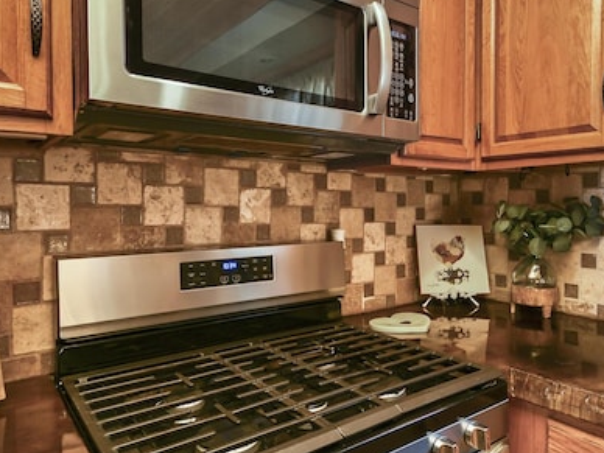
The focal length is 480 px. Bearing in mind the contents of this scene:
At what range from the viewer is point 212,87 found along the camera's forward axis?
885mm

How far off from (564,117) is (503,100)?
0.20 m

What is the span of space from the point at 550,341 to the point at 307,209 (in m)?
0.80

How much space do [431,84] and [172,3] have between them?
2.58 ft

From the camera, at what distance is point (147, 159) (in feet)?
4.01

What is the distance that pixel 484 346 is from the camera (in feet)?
4.02

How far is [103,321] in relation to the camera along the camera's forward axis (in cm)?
113

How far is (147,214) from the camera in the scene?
1221mm

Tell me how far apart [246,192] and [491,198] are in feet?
3.27

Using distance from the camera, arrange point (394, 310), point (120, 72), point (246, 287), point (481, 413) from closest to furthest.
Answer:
point (120, 72) → point (481, 413) → point (246, 287) → point (394, 310)

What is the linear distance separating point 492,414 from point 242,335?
67cm

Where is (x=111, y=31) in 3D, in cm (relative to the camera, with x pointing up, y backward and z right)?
(31, -79, -30)

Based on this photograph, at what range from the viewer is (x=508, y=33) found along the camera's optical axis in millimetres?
1383

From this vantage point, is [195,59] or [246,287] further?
[246,287]

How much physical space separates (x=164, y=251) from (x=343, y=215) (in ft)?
1.96

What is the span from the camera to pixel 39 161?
1.10 metres

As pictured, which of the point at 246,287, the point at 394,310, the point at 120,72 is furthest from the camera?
the point at 394,310

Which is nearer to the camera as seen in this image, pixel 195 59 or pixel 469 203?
pixel 195 59

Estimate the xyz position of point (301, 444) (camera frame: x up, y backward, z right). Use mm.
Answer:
(-334, -736, 1)

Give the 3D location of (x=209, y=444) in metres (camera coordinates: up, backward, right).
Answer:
(-0.33, -0.75, -0.14)

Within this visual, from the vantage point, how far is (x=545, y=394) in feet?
3.20

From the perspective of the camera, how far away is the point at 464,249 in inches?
69.9

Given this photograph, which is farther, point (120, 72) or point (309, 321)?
point (309, 321)
